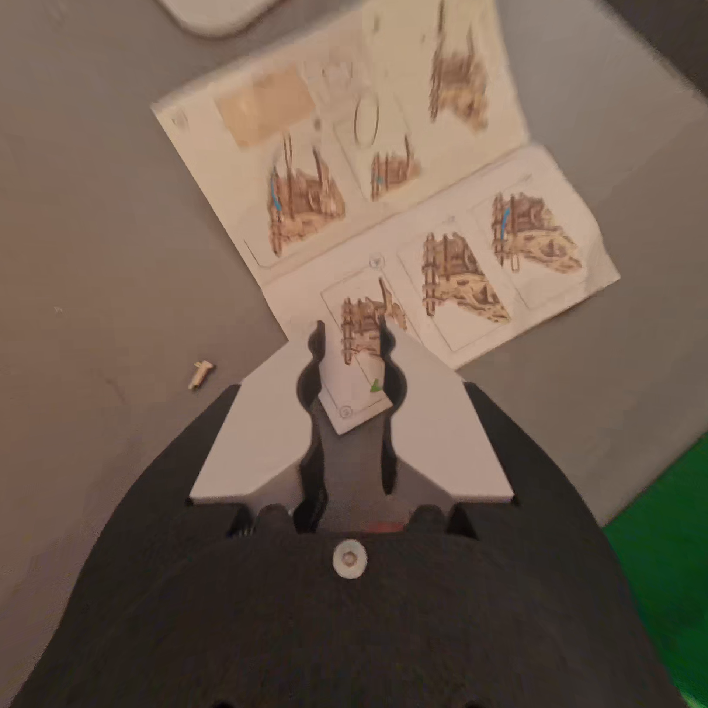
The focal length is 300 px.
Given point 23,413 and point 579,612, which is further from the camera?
point 23,413

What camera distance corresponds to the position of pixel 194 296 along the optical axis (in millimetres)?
161

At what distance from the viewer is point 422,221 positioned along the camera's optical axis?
0.518ft

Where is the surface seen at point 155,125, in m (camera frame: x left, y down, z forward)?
(0.114, -0.131, 0.171)

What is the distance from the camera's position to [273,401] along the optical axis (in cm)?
8.7

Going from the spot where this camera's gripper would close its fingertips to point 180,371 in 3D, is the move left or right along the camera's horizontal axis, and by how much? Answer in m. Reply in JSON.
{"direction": "left", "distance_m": 0.093}

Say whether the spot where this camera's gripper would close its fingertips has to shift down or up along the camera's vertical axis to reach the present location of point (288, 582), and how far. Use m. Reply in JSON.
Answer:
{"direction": "down", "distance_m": 0.051}

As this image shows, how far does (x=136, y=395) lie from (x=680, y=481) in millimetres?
264

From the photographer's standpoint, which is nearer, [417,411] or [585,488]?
[417,411]

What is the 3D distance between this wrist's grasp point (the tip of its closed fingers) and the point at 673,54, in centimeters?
22.9

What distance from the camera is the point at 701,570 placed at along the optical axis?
0.099m

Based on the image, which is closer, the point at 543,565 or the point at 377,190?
the point at 543,565

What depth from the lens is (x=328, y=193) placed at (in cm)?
15.2

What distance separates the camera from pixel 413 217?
15.8 cm

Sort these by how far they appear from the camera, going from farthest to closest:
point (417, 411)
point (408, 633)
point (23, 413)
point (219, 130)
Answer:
point (23, 413)
point (219, 130)
point (417, 411)
point (408, 633)

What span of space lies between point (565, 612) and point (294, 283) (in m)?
0.148

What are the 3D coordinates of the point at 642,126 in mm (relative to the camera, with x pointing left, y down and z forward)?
(-154, -122, 159)

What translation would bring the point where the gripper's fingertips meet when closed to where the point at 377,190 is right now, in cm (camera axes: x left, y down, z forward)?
(-1.2, -7.0, 0.2)

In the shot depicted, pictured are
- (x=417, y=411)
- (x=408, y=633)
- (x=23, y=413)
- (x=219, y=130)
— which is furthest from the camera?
(x=23, y=413)

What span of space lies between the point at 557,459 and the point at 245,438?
15.0 centimetres

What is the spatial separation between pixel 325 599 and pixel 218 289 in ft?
0.502

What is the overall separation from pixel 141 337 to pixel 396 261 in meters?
0.143

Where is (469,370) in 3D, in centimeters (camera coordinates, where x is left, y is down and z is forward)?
(-5.9, 0.8, 15.2)

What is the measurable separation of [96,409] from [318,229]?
0.494 feet

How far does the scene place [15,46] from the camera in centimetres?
17.8

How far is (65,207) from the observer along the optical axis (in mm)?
168

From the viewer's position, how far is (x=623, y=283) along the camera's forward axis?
15.3cm
